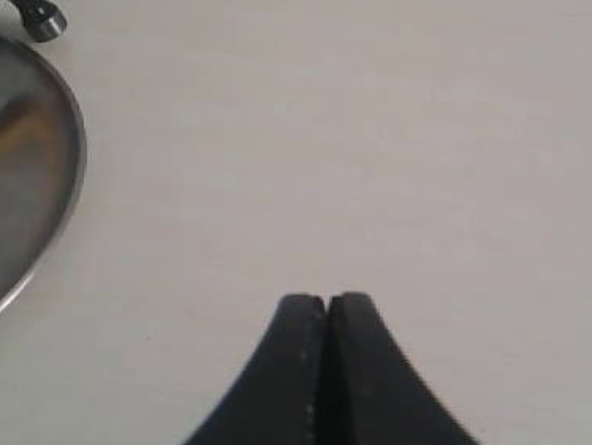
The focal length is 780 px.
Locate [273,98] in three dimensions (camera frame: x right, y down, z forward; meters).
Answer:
(-0.014, -0.075, 0.470)

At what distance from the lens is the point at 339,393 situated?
97 millimetres

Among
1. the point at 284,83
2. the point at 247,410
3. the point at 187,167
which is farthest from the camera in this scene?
the point at 284,83

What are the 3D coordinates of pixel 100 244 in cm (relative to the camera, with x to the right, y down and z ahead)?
(-9.8, 1.1, 40.1)

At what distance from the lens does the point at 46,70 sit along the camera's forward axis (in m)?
0.461

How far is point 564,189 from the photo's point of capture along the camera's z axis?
437 mm

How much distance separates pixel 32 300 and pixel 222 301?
89mm

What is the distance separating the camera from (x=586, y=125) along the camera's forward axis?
46.9 cm

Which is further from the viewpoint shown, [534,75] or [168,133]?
[534,75]

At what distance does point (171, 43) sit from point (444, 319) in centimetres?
24.9

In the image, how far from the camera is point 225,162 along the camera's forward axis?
1.435ft

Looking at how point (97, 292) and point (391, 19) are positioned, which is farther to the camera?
point (391, 19)

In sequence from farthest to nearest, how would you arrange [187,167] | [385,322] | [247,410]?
[187,167]
[385,322]
[247,410]

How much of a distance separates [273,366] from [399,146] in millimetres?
366

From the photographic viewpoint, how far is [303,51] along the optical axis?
49.7 centimetres

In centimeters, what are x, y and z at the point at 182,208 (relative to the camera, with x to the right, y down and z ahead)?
(-6.0, -0.8, 41.7)

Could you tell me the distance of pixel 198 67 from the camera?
484 mm

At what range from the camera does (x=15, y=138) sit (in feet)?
1.428

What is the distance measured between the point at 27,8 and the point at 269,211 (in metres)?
0.197

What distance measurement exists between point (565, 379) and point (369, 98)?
0.649 feet

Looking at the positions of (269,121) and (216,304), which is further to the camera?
(269,121)

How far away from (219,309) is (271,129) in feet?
0.402

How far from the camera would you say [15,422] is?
34.6 cm
